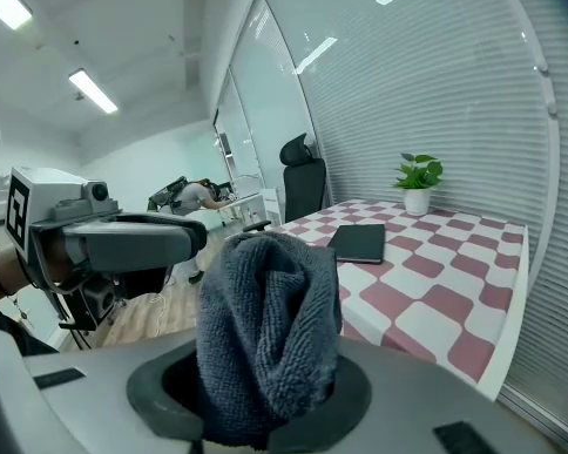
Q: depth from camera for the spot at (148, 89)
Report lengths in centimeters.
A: 231.5
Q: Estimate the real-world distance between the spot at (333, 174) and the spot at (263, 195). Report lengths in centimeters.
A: 92.7
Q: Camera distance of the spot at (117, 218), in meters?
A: 0.126
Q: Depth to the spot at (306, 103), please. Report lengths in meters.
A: 1.021
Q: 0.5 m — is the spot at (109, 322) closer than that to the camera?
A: no
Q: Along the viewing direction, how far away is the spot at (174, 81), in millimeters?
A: 2508
